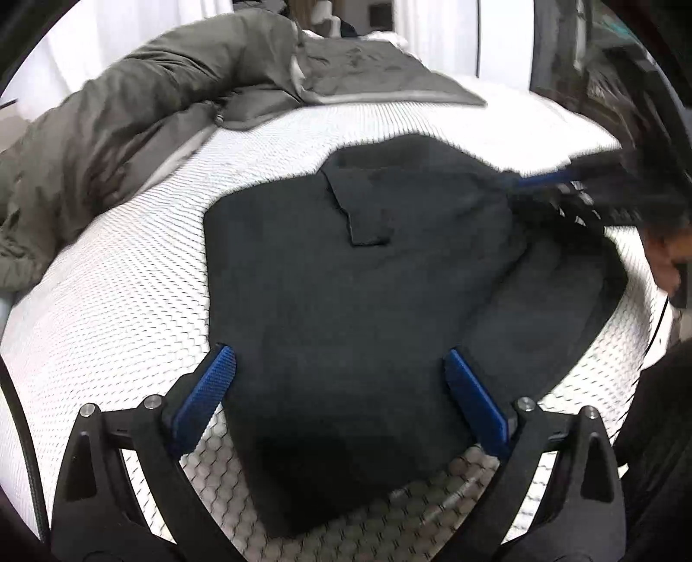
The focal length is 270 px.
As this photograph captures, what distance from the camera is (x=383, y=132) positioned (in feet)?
1.30

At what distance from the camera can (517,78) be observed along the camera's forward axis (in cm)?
124.7

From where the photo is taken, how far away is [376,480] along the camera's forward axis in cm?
10.0

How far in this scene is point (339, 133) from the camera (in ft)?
1.36

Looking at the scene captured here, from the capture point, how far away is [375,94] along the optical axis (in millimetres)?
528

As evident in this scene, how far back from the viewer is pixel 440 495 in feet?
0.30

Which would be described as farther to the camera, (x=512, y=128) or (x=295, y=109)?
(x=295, y=109)

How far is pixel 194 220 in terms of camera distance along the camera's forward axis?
286 mm

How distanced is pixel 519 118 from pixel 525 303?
0.59 metres

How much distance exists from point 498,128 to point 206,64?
703 millimetres

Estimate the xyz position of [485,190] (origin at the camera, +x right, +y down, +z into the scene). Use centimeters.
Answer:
(12.4, -7.3, 19.7)

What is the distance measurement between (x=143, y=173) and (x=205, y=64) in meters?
0.35

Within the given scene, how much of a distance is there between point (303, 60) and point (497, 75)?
1810mm

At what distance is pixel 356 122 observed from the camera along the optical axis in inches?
17.73

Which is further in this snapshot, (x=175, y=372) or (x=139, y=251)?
(x=139, y=251)

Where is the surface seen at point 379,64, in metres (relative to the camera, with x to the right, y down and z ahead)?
(0.135, -0.714, 0.692)
